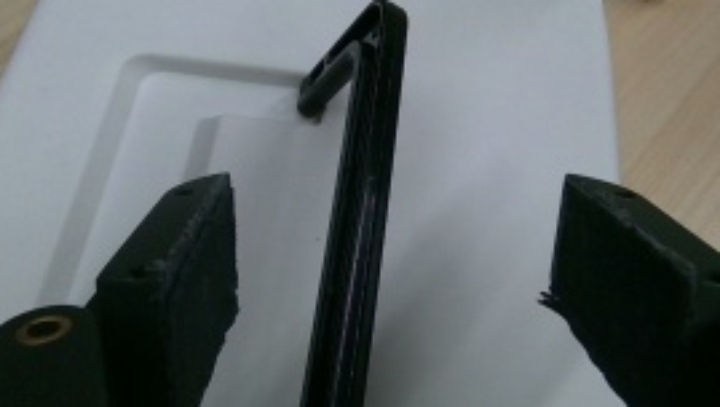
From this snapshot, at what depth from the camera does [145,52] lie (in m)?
0.17

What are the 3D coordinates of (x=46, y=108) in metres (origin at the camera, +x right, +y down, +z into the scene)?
(-0.088, -0.027, 0.160)

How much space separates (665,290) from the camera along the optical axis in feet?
0.25

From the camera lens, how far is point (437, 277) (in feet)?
0.50

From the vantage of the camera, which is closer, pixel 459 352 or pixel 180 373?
pixel 180 373

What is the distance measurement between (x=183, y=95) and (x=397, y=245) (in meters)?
0.08

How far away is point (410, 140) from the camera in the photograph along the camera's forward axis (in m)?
0.16

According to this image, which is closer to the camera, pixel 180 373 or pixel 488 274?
pixel 180 373

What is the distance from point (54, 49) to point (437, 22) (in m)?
0.11

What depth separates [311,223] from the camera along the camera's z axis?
152 mm

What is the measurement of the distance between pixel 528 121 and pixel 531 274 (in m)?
0.04

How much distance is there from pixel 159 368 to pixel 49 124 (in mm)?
115

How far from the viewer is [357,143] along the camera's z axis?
11.4 cm

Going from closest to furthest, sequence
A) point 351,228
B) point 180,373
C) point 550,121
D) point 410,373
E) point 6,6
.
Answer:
point 180,373
point 351,228
point 410,373
point 550,121
point 6,6

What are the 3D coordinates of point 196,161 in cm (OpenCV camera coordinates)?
(-4.5, -1.2, 16.0)

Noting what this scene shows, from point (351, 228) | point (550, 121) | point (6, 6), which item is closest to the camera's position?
point (351, 228)

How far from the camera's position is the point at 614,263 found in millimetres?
85

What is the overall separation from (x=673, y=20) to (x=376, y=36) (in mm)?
145

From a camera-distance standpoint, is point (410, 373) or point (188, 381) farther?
point (410, 373)

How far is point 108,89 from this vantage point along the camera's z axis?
0.16 meters

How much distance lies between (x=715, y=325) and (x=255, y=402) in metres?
0.10

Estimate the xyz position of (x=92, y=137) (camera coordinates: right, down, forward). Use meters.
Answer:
(-0.074, -0.018, 0.158)

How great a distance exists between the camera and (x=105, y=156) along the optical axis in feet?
0.52
